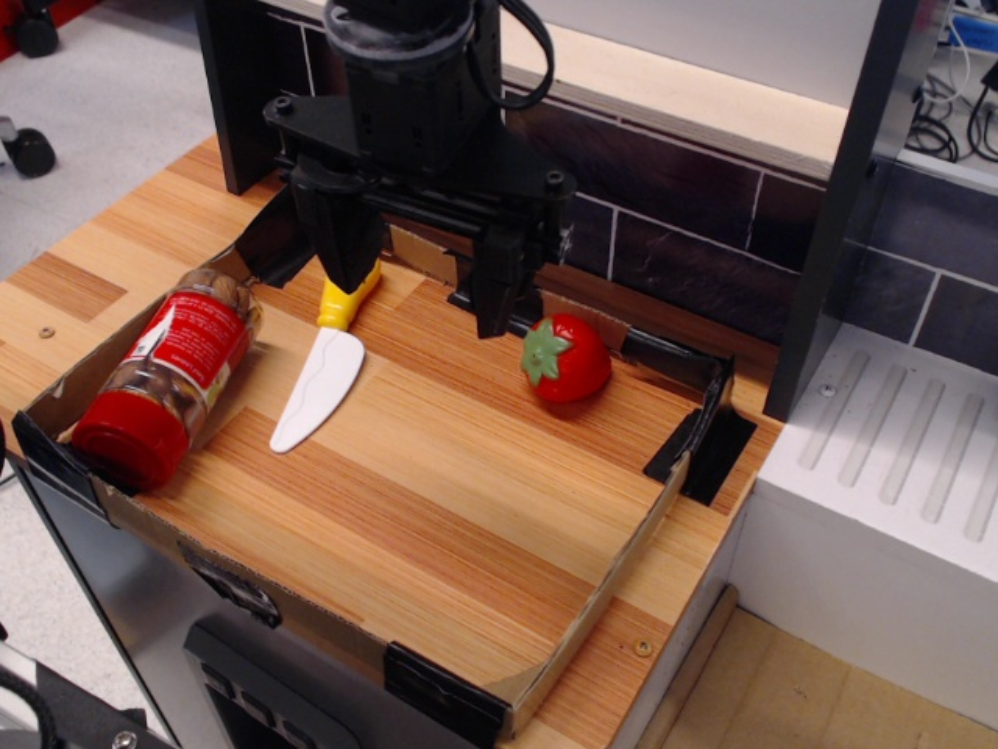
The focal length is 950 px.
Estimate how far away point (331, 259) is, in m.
0.325
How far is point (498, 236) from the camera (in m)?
0.284
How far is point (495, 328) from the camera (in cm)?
31.7
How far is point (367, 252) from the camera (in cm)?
34.2
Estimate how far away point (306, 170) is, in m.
0.301
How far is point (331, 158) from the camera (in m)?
0.303
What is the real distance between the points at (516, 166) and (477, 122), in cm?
2.2
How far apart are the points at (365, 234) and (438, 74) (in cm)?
9.6
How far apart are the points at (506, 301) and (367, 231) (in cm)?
6.6
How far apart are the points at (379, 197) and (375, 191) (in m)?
0.003
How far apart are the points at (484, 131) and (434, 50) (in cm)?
5.2
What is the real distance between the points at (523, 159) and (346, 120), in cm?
5.7
